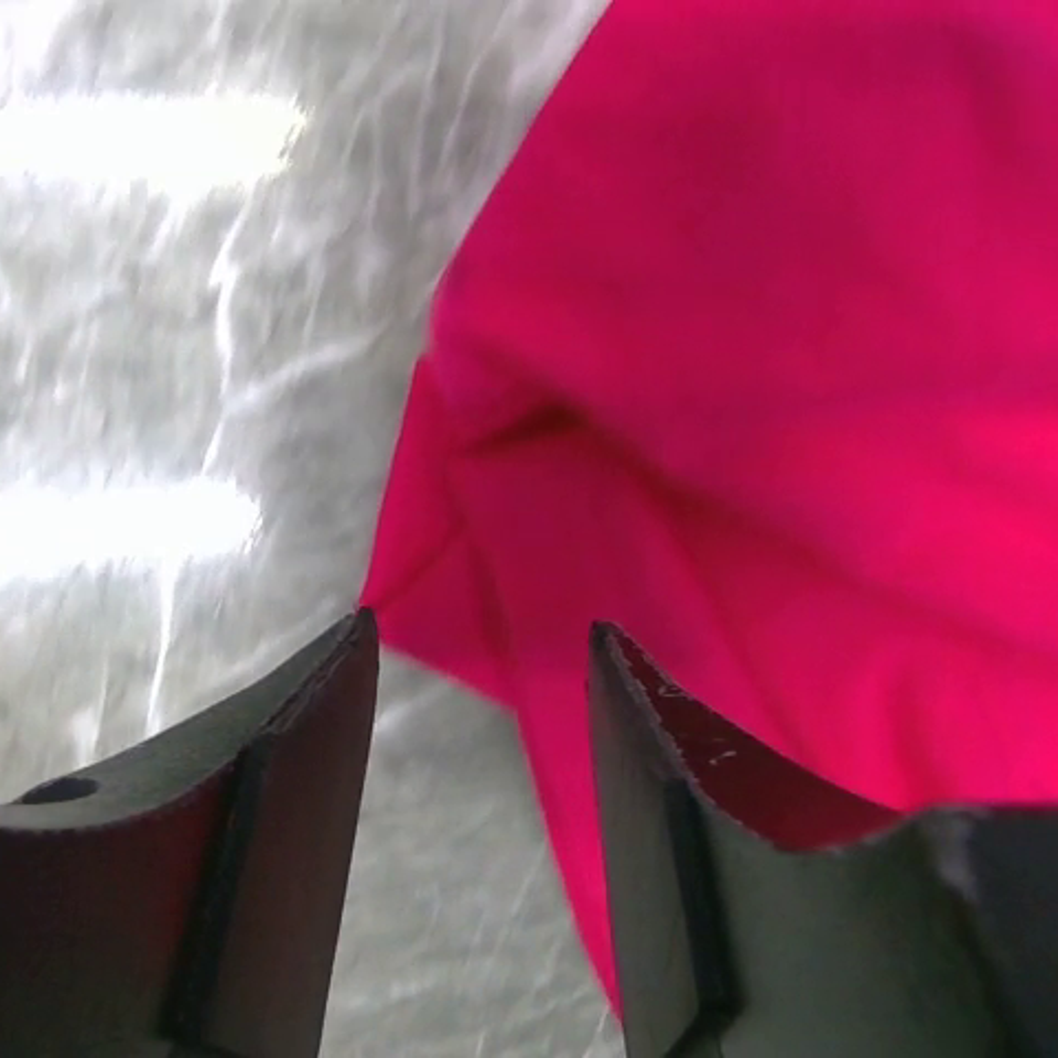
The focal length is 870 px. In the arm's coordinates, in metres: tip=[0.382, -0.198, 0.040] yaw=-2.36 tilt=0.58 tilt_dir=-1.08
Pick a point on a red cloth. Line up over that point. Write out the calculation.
Red cloth: pixel (818, 375)
Spot straight below the gripper: (463, 580)
Offset right in the image ≈ 0.068 m
Offset up in the image ≈ 0.041 m
Image right, in the arm's axes = (cos(yaw), sin(yaw)) = (cos(-2.36), sin(-2.36)) = (-0.710, -0.704)
Image up, in the arm's axes = (-sin(yaw), cos(yaw)) = (0.704, -0.710)
Move = offset right * image right + offset up * image up = 0.068 * (-0.710, -0.704) + 0.041 * (0.704, -0.710) = (-0.019, -0.077) m
New position = tip + move = (0.382, -0.198) + (-0.019, -0.077) = (0.363, -0.275) m
Length of the move = sqrt((-0.019)^2 + (-0.077)^2) = 0.079 m
Lined up already (within 0.02 m)? 0.079 >= 0.02, so no
